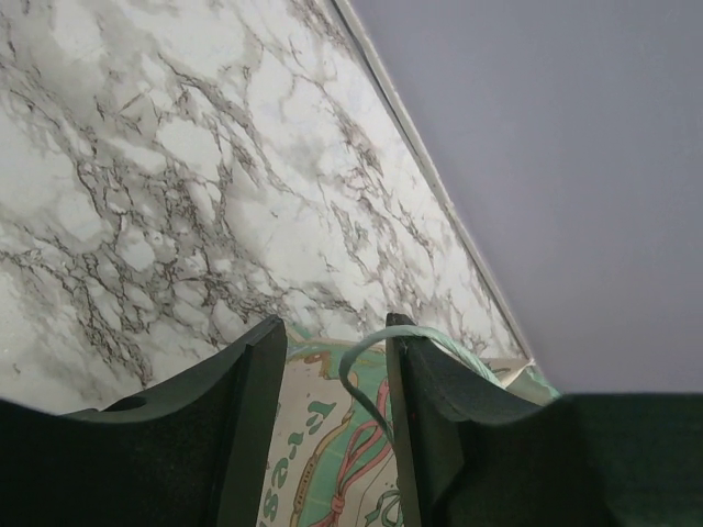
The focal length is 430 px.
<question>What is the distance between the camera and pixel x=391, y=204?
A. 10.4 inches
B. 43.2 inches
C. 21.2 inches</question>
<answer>C</answer>
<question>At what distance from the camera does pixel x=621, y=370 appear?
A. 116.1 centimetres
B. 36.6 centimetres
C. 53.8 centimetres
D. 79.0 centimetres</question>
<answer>D</answer>
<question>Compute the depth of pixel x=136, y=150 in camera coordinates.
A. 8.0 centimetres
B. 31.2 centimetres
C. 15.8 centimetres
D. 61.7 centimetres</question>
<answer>B</answer>
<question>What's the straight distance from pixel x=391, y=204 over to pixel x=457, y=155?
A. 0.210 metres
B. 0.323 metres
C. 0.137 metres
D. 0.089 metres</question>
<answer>C</answer>
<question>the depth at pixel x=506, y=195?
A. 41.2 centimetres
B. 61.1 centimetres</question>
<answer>B</answer>
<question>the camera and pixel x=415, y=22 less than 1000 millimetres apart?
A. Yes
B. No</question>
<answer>A</answer>
